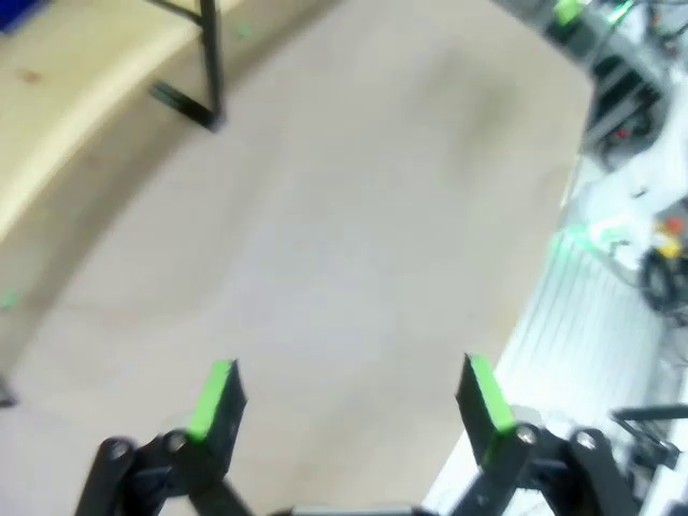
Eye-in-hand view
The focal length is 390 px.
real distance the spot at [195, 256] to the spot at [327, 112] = 241 mm
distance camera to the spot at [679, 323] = 670 mm
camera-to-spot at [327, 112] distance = 468 mm
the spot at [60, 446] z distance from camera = 300 mm
